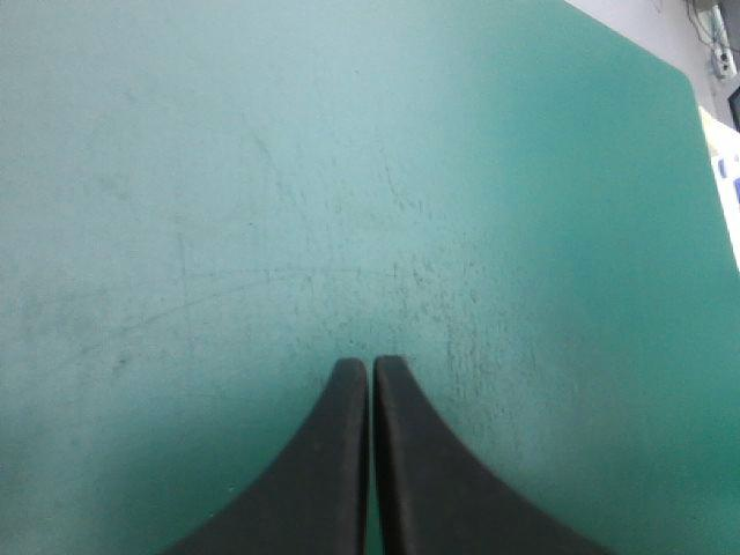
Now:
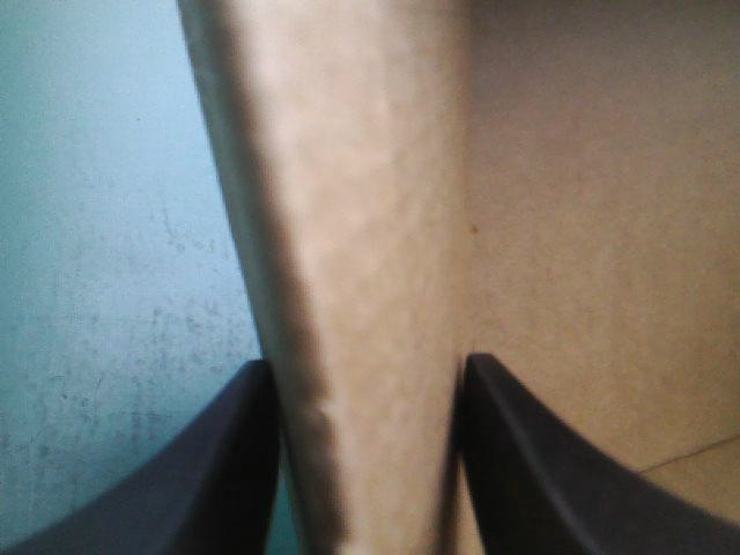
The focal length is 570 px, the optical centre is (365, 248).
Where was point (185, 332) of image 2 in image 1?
[414, 285]
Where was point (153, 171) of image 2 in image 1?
[373, 129]
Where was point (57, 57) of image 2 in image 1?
out of view
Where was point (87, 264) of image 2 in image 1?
[343, 218]
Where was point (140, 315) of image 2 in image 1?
[384, 268]
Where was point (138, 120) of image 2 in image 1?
[356, 75]
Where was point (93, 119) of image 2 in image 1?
[325, 71]
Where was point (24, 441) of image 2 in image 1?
hidden
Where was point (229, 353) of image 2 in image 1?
[443, 304]
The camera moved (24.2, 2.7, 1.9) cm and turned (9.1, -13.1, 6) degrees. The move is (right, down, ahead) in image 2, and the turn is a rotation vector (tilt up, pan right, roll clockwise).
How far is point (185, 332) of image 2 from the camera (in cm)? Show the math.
Same point in image 1: (414, 285)
Lens distortion: small
Without the rotation = (414, 285) rotated by (-9.1, 13.1, -6) degrees = (562, 369)
Disparity in x = 562 - 185 = 377 px
Pixels from centre = 562 - 365 = 197 px
Depth = (focal length * move right - pixels from centre * move ahead) / disparity = (570 * 24.2 - 197 * 1.9) / 377 = (13794 - 374.3) / 377 = 13419.7 / 377 = 35.6 cm
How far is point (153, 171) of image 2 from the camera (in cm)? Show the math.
Same point in image 1: (373, 129)
Lens distortion: small
Without the rotation = (373, 129) rotated by (-9.1, 13.1, -6) degrees = (497, 212)
Disparity in x = 497 - 153 = 344 px
Pixels from centre = 497 - 365 = 132 px
Depth = (focal length * move right - pixels from centre * move ahead) / disparity = (570 * 24.2 - 132 * 1.9) / 344 = (13794 - 250.8) / 344 = 13543.2 / 344 = 39.4 cm
